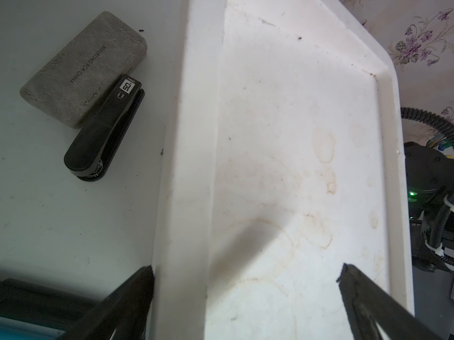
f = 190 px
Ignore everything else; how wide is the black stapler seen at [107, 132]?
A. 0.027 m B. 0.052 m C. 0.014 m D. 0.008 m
B

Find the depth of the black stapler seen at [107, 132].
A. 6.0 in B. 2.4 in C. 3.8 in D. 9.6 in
D

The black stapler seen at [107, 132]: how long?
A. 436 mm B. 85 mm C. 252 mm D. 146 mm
D

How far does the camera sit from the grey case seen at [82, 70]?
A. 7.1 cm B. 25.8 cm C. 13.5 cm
B

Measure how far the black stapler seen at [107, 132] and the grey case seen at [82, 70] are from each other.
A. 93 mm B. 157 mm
A

